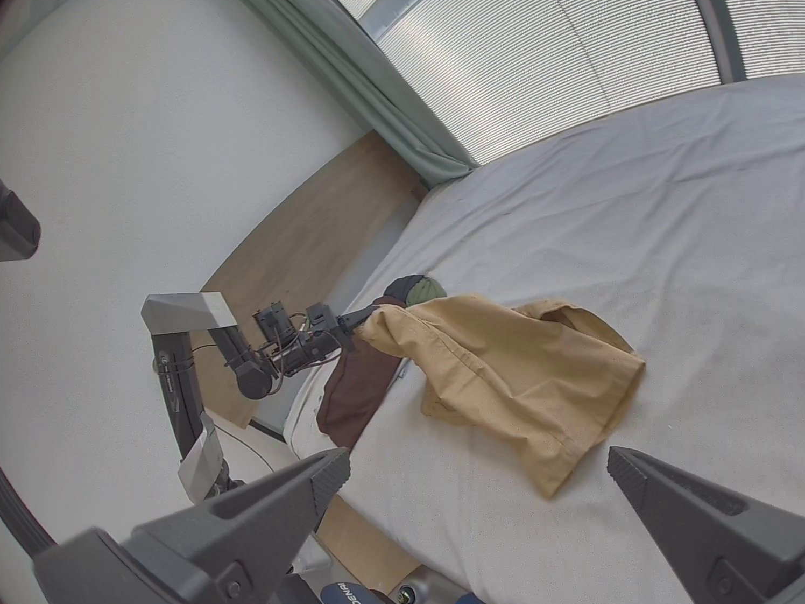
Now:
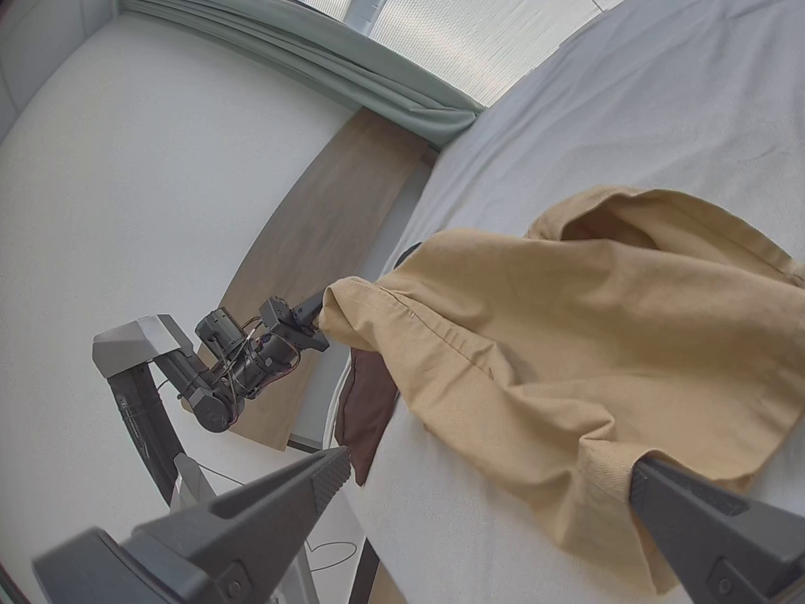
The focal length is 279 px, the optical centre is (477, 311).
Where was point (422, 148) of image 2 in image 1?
[415, 182]
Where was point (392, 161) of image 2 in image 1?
[387, 187]
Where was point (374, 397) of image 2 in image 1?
[367, 389]
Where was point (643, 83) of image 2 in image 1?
[601, 216]
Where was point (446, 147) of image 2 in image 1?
[437, 189]
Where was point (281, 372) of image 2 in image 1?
[320, 360]
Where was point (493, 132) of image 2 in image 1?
[486, 199]
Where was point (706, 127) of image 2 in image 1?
[623, 266]
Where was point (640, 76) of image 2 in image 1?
[600, 208]
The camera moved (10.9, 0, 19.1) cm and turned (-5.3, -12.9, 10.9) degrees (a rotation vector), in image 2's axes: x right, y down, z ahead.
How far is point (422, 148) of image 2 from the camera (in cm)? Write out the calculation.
Same point in image 1: (415, 182)
Lens distortion: too large to triangulate
Estimated depth ≈ 128.5 cm
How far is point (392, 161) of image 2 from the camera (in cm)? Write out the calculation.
Same point in image 1: (387, 187)
Lens distortion: too large to triangulate
Estimated depth ≈ 118.5 cm
